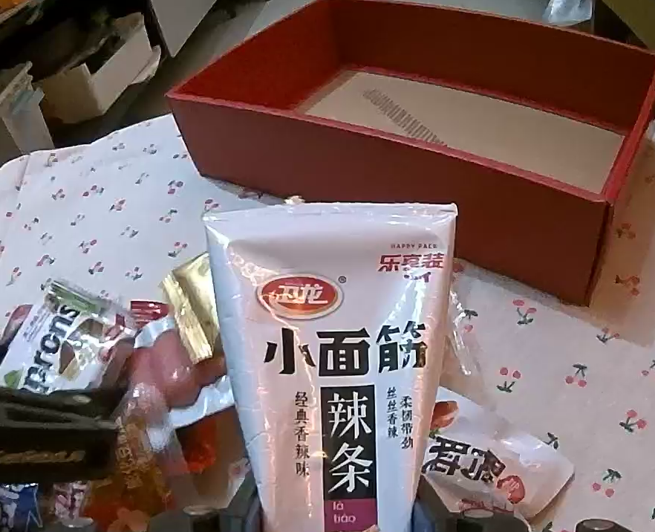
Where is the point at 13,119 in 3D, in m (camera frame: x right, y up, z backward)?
(-0.436, 0.222, -0.676)

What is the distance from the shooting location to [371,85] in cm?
44.4

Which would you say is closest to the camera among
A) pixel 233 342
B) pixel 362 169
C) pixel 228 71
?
pixel 233 342

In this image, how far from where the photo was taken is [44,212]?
16.06 inches

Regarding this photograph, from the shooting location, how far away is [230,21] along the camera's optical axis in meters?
1.553

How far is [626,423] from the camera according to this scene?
21.0 centimetres

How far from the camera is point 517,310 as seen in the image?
0.863 ft

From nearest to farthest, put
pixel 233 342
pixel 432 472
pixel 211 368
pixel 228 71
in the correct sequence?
pixel 233 342 < pixel 432 472 < pixel 211 368 < pixel 228 71

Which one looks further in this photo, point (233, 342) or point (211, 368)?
point (211, 368)

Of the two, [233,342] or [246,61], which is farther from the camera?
[246,61]

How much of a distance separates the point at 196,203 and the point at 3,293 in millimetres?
156

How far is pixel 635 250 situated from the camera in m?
0.278

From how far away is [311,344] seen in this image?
132mm

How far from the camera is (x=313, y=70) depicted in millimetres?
454

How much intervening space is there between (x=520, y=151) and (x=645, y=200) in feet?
0.289

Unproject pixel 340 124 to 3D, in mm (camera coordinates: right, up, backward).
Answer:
(6, 73, -279)

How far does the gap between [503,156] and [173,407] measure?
256 mm

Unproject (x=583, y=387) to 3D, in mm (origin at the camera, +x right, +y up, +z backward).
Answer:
(115, -51, -226)

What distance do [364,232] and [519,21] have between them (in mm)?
291

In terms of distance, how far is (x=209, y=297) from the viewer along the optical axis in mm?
234

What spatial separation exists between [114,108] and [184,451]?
0.860m

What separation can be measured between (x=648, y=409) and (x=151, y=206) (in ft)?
1.101

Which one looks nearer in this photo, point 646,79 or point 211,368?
point 211,368
